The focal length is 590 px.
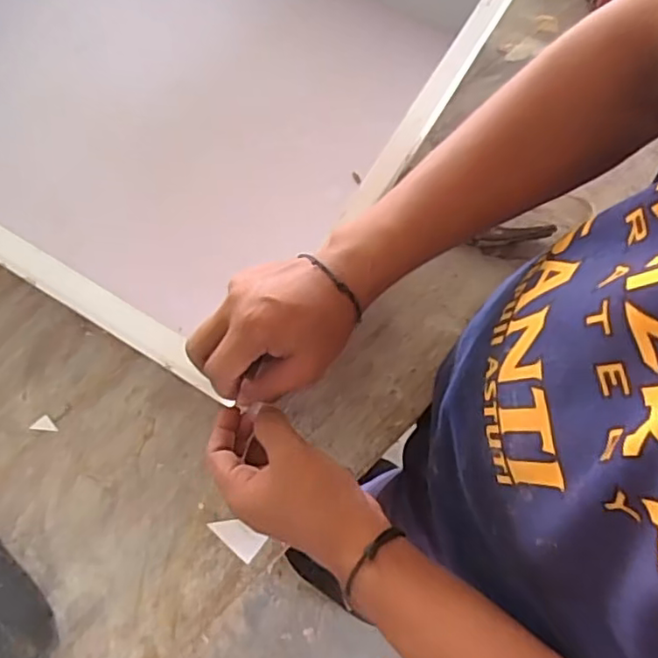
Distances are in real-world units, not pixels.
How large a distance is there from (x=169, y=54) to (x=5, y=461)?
1.328 ft

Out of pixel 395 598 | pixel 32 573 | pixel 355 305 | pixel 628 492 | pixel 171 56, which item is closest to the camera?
pixel 628 492

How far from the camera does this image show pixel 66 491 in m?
0.466

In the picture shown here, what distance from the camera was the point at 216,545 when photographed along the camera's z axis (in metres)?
0.464

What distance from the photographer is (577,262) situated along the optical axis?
32.4 cm

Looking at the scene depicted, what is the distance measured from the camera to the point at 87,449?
1.553 ft

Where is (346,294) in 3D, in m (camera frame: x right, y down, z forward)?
(0.010, -0.024, 0.383)

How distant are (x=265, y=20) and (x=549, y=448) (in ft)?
1.601

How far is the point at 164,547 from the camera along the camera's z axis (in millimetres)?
459

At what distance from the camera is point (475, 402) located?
1.207 ft

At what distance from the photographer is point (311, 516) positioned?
0.353 m

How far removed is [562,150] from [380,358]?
0.735 ft

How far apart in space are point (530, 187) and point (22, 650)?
46.0 centimetres

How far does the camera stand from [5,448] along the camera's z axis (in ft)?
1.562

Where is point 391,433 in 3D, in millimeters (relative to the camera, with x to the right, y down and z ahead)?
(49, 81, 492)

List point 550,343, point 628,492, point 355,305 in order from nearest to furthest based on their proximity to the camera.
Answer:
point 628,492 < point 550,343 < point 355,305

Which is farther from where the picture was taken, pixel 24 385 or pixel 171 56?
pixel 171 56

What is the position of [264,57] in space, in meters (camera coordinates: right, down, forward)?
(-0.066, -0.280, 0.582)

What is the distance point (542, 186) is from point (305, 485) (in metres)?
0.232

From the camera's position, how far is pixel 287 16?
57.7 cm

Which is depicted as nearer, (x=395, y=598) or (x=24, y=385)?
(x=395, y=598)

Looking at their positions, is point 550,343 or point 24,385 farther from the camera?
point 24,385

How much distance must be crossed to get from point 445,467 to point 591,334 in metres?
0.181
